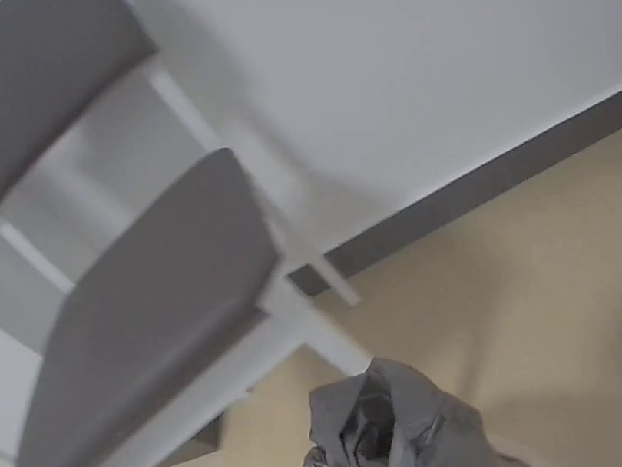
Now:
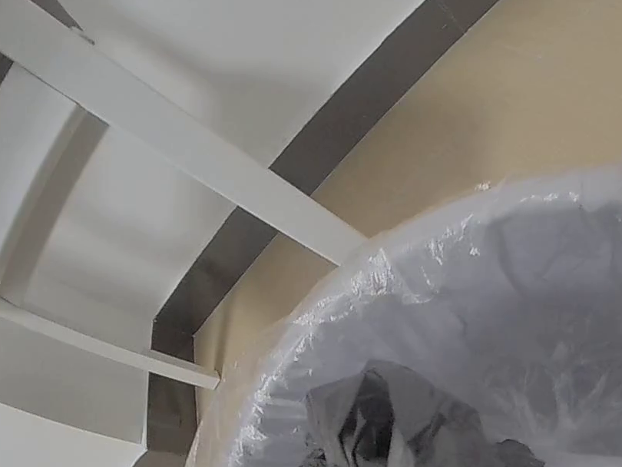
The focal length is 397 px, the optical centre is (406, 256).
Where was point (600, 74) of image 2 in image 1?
[590, 287]
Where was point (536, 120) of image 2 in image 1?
[535, 304]
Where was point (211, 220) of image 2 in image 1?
hidden
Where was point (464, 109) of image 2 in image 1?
[490, 265]
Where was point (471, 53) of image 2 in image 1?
[509, 212]
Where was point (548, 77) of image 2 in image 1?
[556, 270]
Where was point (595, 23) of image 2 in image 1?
[605, 237]
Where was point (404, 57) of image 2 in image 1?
[458, 196]
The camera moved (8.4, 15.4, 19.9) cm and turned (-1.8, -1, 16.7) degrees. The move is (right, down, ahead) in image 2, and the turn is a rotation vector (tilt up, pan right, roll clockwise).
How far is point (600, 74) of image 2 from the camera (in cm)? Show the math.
Same point in image 1: (590, 287)
Lens distortion: too large to triangulate
Estimated depth ≈ 41.4 cm
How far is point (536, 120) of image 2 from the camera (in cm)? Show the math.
Same point in image 1: (535, 304)
Lens distortion: too large to triangulate
Estimated depth ≈ 44.7 cm
